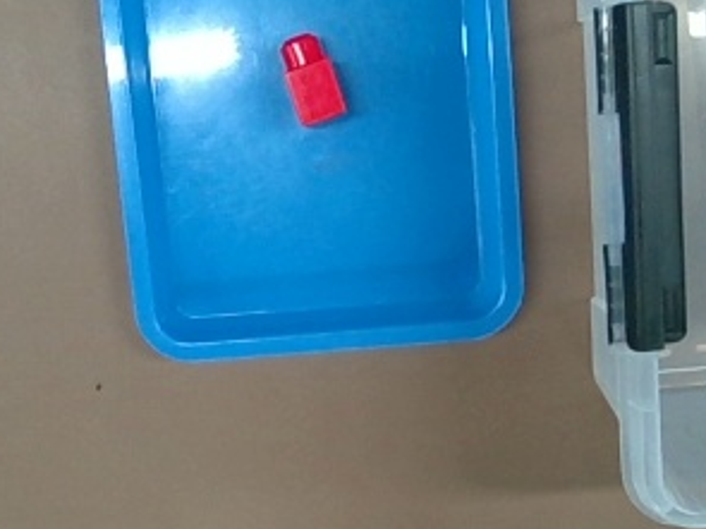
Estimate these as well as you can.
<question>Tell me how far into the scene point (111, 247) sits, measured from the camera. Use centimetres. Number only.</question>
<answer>65.0</answer>
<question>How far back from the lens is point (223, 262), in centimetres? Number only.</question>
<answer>65.2</answer>
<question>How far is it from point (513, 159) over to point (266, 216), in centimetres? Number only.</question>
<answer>17.3</answer>
